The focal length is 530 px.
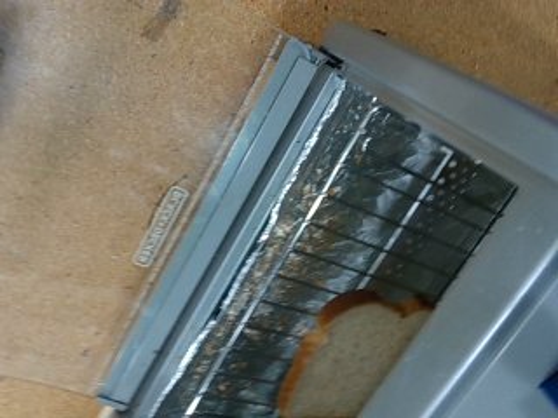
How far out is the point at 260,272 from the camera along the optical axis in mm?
376

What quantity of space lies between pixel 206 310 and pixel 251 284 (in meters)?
0.039

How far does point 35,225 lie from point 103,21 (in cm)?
15.0

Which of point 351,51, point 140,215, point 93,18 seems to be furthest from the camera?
point 140,215

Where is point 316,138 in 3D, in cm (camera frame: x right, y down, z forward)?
(1.7, -4.1, 31.7)

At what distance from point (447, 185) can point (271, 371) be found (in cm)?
20.0

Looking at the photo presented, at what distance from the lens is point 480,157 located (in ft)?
0.720

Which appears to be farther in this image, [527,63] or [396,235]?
[527,63]

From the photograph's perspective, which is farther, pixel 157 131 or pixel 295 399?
pixel 157 131

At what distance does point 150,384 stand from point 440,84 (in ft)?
0.920

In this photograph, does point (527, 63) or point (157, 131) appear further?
point (527, 63)

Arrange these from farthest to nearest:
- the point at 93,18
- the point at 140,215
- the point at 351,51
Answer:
the point at 140,215, the point at 93,18, the point at 351,51

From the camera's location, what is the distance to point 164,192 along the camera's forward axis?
39.8cm

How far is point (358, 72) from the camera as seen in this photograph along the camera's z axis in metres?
0.279

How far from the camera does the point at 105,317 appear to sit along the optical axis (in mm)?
434

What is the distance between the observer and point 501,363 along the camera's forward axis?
0.213 metres

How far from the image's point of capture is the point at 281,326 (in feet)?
1.341

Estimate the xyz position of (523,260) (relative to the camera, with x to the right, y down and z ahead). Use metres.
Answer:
(0.088, 0.020, 0.200)

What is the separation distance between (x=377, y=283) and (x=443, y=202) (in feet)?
0.262

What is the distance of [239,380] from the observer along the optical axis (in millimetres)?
420

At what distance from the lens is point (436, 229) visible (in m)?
0.398

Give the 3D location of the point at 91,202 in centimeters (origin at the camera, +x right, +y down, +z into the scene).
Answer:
(-14.0, -0.3, 38.4)
